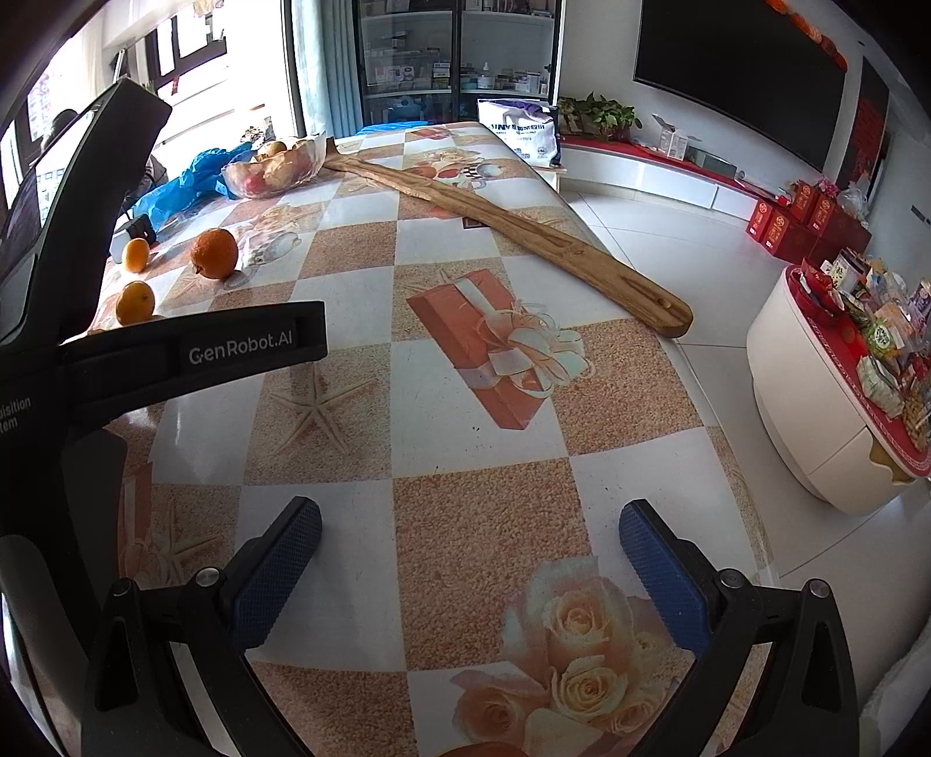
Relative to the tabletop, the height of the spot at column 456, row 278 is 0.0 centimetres.
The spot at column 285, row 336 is 4.7 centimetres above the tabletop.
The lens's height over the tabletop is 11.3 centimetres.
